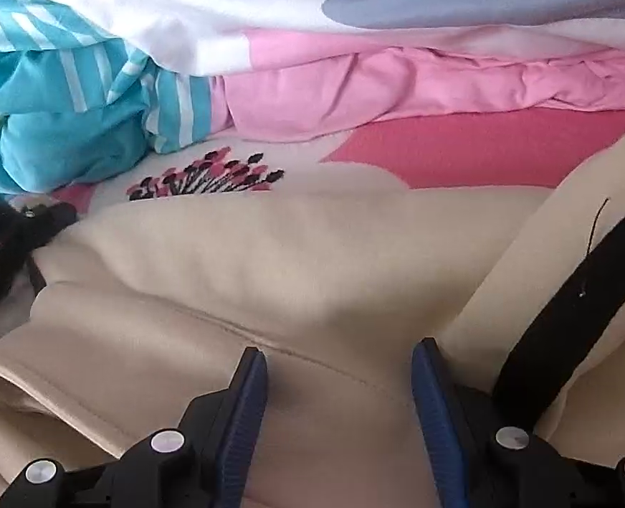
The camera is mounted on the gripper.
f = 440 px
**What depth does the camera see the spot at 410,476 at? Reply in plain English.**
The distance between the lens and the spot at 410,476 is 9.1 centimeters.

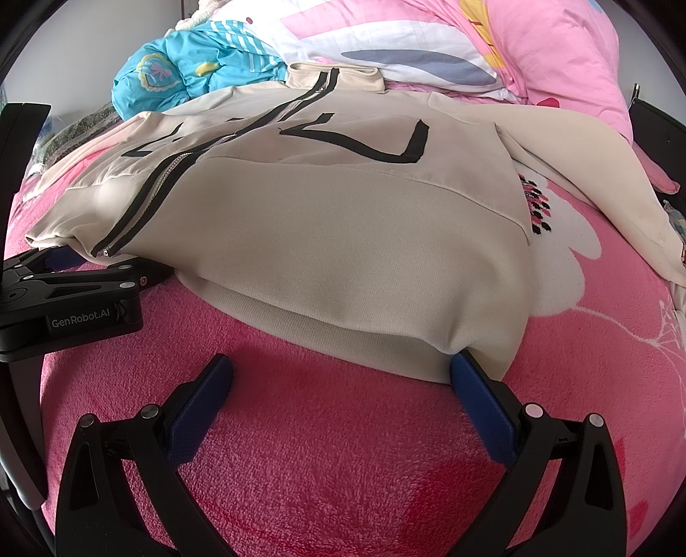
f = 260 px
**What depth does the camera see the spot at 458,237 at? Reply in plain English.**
The distance between the lens and the spot at 458,237 is 10.9 centimeters.

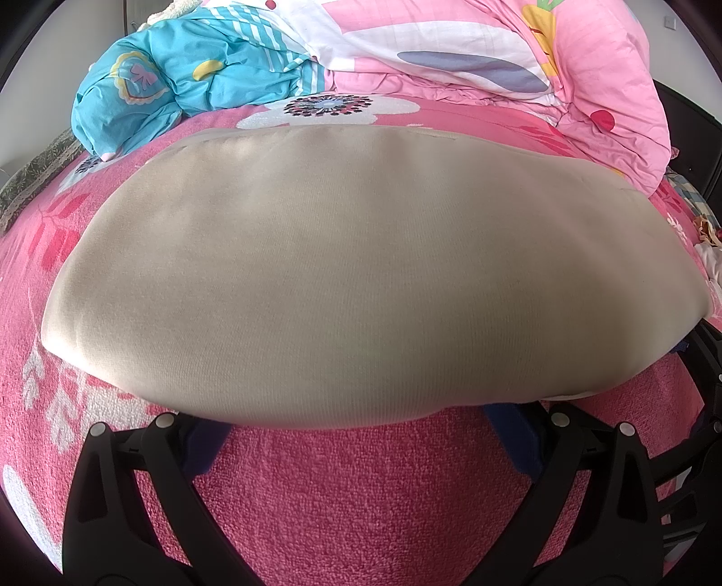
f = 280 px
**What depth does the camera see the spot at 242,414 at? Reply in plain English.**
The distance between the lens and the spot at 242,414 is 6.3 centimeters.

